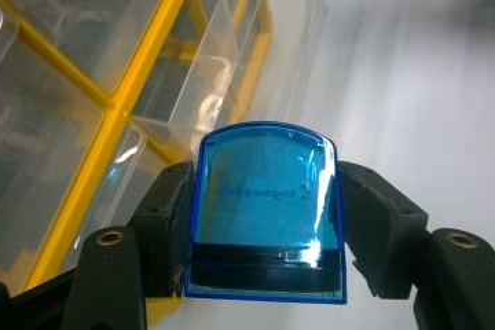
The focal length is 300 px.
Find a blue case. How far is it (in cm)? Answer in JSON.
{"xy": [264, 200], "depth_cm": 8.7}
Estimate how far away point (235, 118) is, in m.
0.385
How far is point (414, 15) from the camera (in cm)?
41.0
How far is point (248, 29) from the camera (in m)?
0.338
